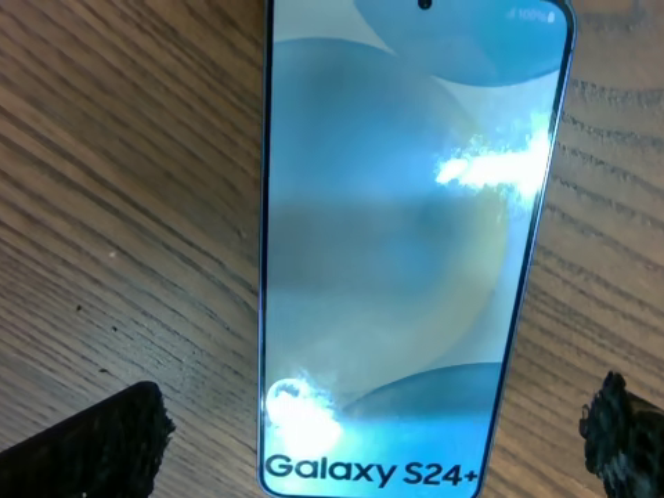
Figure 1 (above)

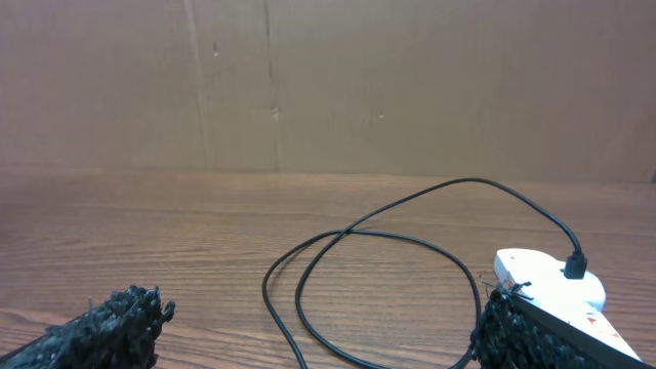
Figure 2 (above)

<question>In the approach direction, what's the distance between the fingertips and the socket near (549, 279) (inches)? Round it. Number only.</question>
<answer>6</answer>
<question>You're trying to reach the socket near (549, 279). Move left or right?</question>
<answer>right</answer>
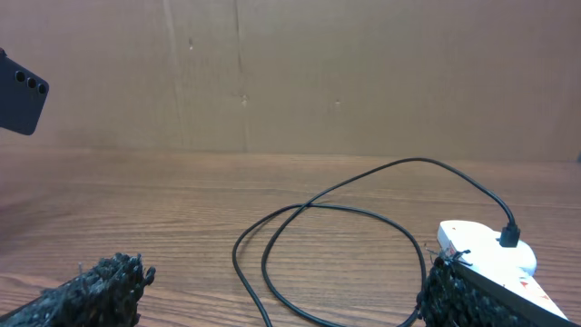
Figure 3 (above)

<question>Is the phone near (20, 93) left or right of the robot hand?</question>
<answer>left</answer>
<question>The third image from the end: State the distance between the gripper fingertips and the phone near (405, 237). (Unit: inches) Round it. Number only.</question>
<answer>2</answer>
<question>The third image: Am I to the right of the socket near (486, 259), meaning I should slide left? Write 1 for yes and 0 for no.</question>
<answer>0</answer>
